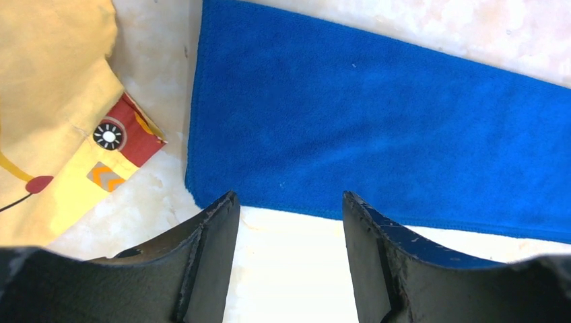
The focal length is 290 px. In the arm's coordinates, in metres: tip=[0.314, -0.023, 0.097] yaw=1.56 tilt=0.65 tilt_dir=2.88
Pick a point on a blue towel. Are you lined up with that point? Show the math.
Blue towel: pixel (338, 110)
Where the gripper would land if lowered vertically: (270, 161)
Offset right in the picture ≈ 0.052 m
Offset up in the picture ≈ 0.039 m
Picture right, in the arm's axes = (cos(yaw), sin(yaw)) = (cos(1.56), sin(1.56)) = (0.011, 1.000)
Picture up, in the arm's axes = (-sin(yaw), cos(yaw)) = (-1.000, 0.011)
Move = offset right × picture right + offset up × picture up = 0.052 × (0.011, 1.000) + 0.039 × (-1.000, 0.011) = (-0.038, 0.052) m
Goal = tip + move = (0.314, -0.023) + (-0.038, 0.052) = (0.276, 0.029) m
Length of the move = √((-0.038)² + 0.052²) = 0.064 m
Lined up (within 0.02 m)? 0.064 ≥ 0.02, so no
